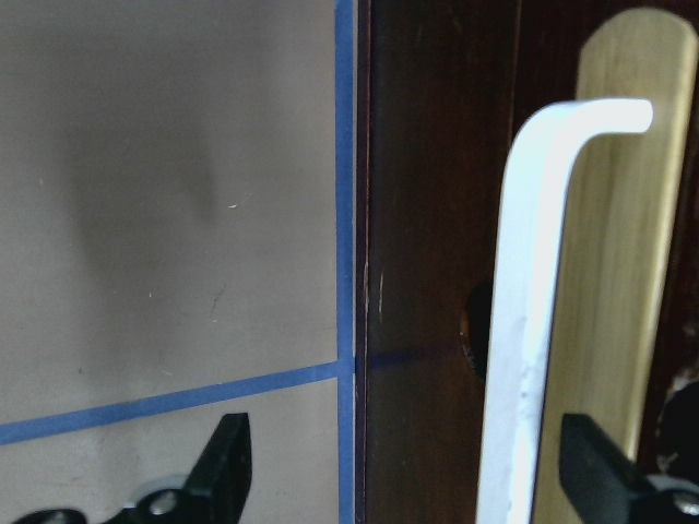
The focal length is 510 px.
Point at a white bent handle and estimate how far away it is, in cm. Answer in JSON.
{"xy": [547, 146], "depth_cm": 11.7}
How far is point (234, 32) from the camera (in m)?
0.23
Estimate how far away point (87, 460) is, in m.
0.25
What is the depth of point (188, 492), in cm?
11.1
